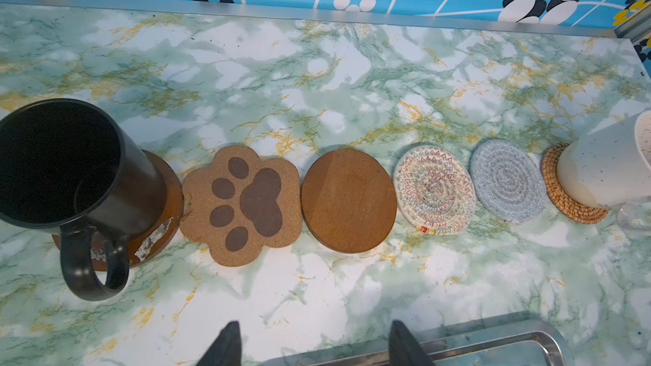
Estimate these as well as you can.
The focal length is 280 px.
If the cream crocheted round at (x=434, y=190) and the black mug were towed in a line straight toward the camera, would the black mug be in front?
Answer: yes
Suppose a person claims the grey-blue crocheted round at (x=509, y=180) is farther from the lens than the black mug. Is that person right or wrong?
Answer: right
After a horizontal mirror of the image, is the cream crocheted round at (x=434, y=190) found to the left or right of the black mug?
Answer: left
Which way could the grey-blue crocheted round at (x=509, y=180) slide in the image and risk hitting the bare brown disc, left or right?
Answer: left
Seen from the wrist camera, if a straight sideways move brings the gripper against the bare brown disc, which side of the bare brown disc, right or left, stays untouched?
Answer: right
Approaching the black mug to sweep it apart from the grey-blue crocheted round at (x=509, y=180): come at it from the right or left, in camera terms?
Answer: right
